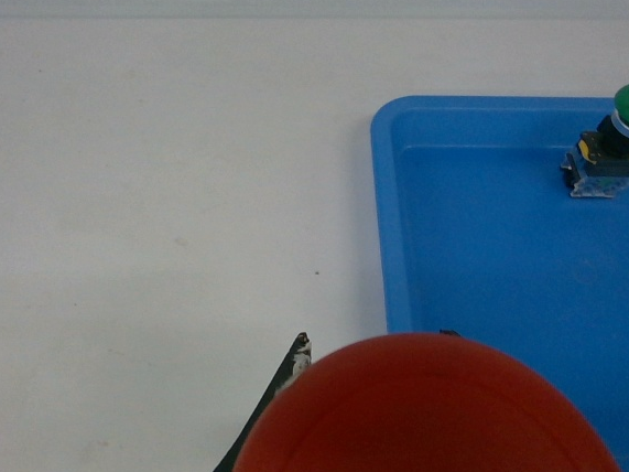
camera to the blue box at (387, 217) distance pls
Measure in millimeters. 266 mm
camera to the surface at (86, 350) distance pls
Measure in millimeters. 258 mm
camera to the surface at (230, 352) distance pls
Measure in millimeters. 256 mm
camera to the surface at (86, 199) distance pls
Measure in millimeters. 315 mm
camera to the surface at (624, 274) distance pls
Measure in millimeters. 277 mm
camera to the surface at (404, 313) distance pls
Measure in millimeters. 234 mm
